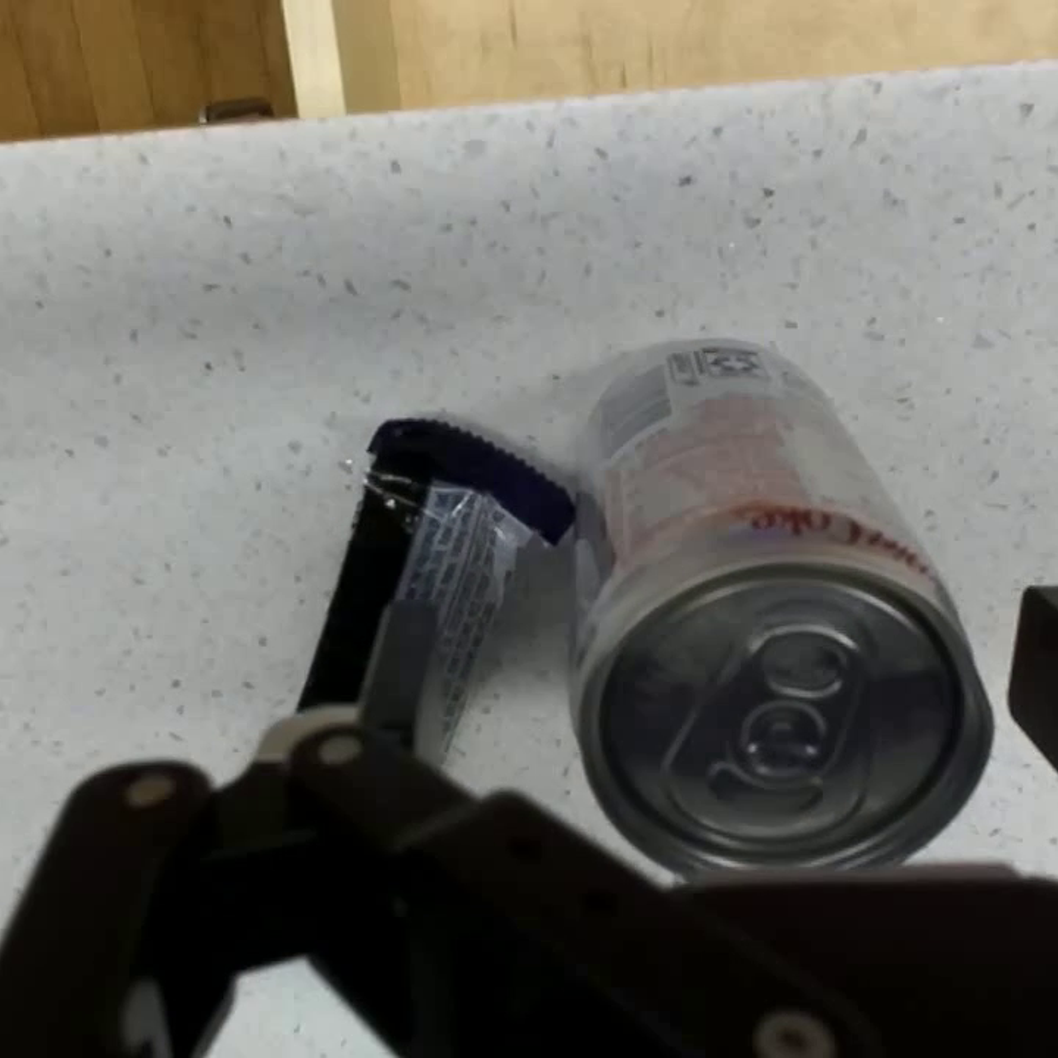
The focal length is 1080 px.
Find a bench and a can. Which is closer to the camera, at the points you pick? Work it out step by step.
Bench: pixel (19, 369), depth ≈ 23.7 cm
Can: pixel (775, 610), depth ≈ 13.9 cm
Compare the depths: 13.9 < 23.7
Answer: can
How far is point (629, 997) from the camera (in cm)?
7.5
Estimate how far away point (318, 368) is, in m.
0.23
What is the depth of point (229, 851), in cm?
11.1
